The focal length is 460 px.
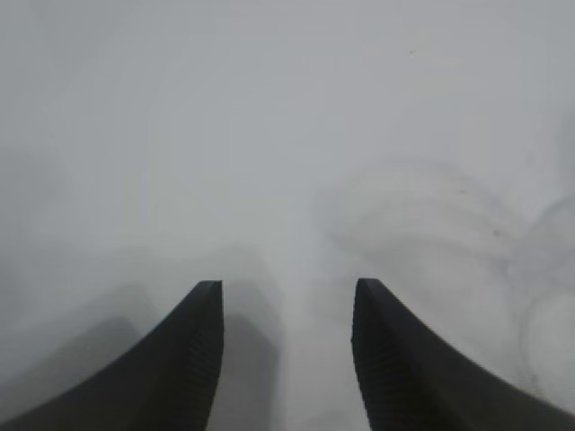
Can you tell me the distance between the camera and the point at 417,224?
0.196m

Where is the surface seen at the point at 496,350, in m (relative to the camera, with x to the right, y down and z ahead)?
(0.073, 0.051, 0.165)

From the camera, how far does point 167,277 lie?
182 millimetres

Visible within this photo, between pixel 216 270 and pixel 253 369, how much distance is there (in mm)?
41

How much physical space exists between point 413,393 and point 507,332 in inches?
4.48

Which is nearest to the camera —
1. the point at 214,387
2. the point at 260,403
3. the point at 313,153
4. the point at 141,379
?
the point at 141,379

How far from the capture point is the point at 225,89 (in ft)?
0.812

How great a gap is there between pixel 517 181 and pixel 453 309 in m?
0.074

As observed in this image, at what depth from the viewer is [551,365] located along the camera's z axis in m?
0.163

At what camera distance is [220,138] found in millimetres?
227

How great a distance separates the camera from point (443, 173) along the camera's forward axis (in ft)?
0.700

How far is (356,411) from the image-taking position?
15.7 cm

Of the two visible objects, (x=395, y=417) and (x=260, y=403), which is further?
(x=260, y=403)

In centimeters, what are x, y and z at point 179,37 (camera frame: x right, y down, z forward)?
(-6.4, -9.6, 26.3)

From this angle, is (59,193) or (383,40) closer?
(59,193)

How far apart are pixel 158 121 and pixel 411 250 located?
0.138 metres

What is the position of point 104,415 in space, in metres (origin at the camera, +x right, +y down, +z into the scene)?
(-0.026, 0.029, 0.064)

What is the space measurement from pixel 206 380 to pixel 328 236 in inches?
3.91

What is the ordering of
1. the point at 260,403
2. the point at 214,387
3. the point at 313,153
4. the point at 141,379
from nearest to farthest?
the point at 141,379
the point at 214,387
the point at 260,403
the point at 313,153

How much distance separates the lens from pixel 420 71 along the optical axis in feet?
0.859

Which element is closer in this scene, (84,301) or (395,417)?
(395,417)

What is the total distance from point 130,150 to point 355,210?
0.109 m

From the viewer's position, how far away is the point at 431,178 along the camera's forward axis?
212 millimetres
